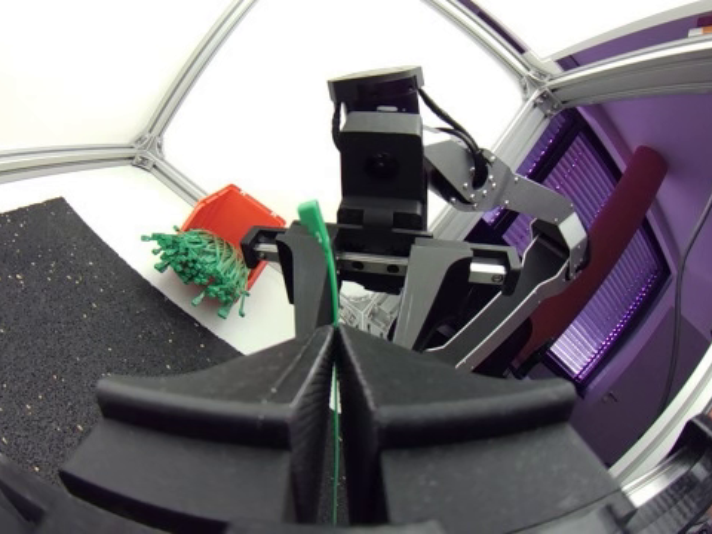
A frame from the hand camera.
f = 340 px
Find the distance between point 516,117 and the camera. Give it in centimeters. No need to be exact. 69cm.
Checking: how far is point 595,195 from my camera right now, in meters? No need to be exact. 2.37m.
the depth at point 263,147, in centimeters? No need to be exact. 73cm.
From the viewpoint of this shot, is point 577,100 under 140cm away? Yes.
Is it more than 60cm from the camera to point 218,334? No.
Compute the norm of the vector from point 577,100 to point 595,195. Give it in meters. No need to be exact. 2.43m.
